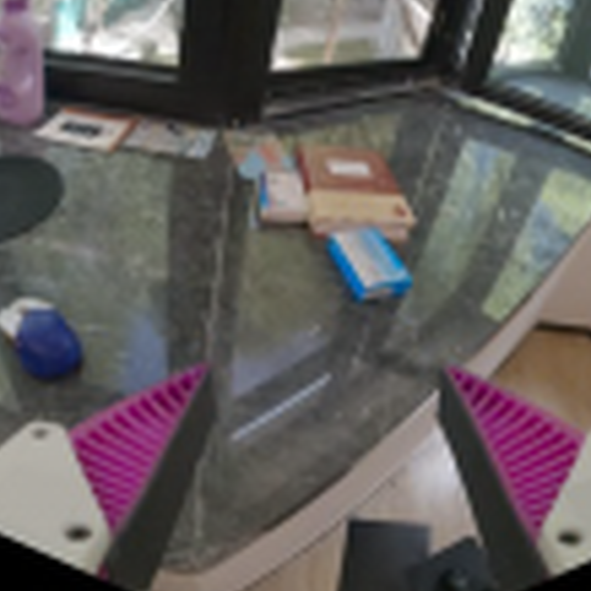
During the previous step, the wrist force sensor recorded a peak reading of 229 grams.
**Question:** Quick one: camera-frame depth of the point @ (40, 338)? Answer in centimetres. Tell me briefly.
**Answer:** 41.7 centimetres or so.

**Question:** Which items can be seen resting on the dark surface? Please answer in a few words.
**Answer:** Boxes, papers, a bottle, a dark round mat, and a blue and white object.

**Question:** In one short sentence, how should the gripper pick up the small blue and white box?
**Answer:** It should grasp the box gently by its opposite sides to avoid crushing it.

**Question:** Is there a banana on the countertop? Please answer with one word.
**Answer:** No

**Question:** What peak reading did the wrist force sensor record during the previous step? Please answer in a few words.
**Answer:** 229 grams

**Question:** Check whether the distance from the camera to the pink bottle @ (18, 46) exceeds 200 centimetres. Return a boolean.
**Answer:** False

